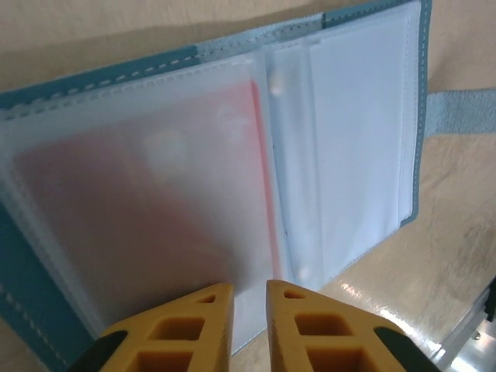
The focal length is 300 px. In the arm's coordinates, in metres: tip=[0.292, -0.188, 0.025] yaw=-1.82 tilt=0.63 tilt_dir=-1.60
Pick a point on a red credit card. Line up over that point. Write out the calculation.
Red credit card: at (153, 201)
Going straight down, the gripper lands at: (231, 279)
Gap right in the picture ≈ -0.024 m
Gap up in the picture ≈ 0.033 m
Picture right, in the arm's axes = (cos(yaw), sin(yaw)) = (cos(-1.82), sin(-1.82)) = (-0.247, -0.969)
Picture up, in the arm's axes = (-sin(yaw), cos(yaw)) = (0.969, -0.247)
Move = gap right × picture right + gap up × picture up = -0.024 × (-0.247, -0.969) + 0.033 × (0.969, -0.247) = (0.038, 0.015) m
New position = tip + move = (0.292, -0.188) + (0.038, 0.015) = (0.330, -0.173) m
Distance to move = √(0.038² + 0.015²) = 0.041 m
Lined up to begin with (within 0.02 m)? 0.041 ≥ 0.02, so no
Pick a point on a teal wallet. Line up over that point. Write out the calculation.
Teal wallet: at (249, 158)
Going straight down, the gripper lands at: (231, 279)
Gap right in the picture ≈ 0.006 m
Gap up in the picture ≈ 0.041 m
Picture right, in the arm's axes = (cos(yaw), sin(yaw)) = (cos(-1.82), sin(-1.82)) = (-0.247, -0.969)
Picture up, in the arm's axes = (-sin(yaw), cos(yaw)) = (0.969, -0.247)
Move = gap right × picture right + gap up × picture up = 0.006 × (-0.247, -0.969) + 0.041 × (0.969, -0.247) = (0.038, -0.016) m
New position = tip + move = (0.292, -0.188) + (0.038, -0.016) = (0.330, -0.204) m
Distance to move = √(0.038² + (-0.016)²) = 0.041 m
Lined up to begin with (within 0.02 m)? 0.041 ≥ 0.02, so no
